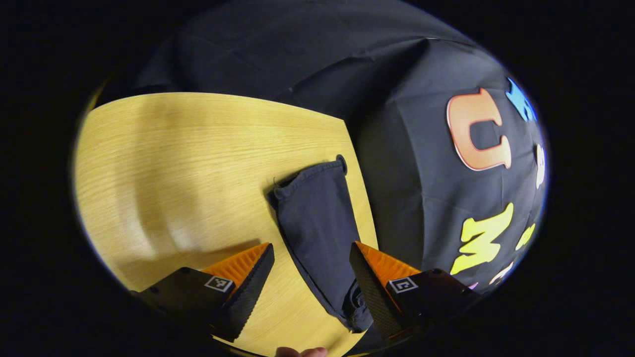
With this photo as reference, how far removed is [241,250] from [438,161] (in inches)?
20.26

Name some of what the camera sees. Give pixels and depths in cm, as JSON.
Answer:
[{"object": "leg", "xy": [322, 238], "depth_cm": 21.3}]

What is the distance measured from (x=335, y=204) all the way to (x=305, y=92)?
1.527 ft

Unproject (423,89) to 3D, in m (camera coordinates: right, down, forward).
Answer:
(0.320, -0.319, 0.309)

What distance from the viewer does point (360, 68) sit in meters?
0.366

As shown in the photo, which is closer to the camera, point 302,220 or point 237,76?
point 302,220

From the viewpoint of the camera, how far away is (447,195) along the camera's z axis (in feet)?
1.213

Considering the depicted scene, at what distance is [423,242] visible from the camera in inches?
17.19

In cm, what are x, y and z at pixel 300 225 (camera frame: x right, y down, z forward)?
(-1.8, 5.8, 18.1)

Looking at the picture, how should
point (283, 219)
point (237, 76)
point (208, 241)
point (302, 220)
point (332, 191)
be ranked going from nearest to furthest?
point (208, 241)
point (283, 219)
point (302, 220)
point (332, 191)
point (237, 76)

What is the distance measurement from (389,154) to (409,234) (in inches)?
12.66

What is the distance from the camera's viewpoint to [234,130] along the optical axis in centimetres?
13.3

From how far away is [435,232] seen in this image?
0.407m

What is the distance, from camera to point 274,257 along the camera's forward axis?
0.424 feet

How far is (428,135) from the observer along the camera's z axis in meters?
0.358

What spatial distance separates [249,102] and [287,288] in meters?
0.251

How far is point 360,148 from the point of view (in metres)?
0.481

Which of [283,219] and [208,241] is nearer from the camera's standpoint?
[208,241]
